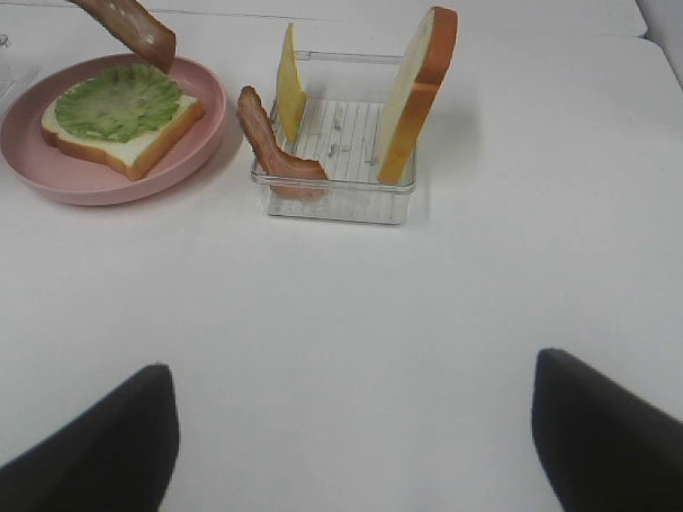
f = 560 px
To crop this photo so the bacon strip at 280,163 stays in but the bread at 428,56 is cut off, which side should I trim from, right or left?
Right
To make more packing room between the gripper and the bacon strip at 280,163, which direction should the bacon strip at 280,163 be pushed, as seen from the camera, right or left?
Left
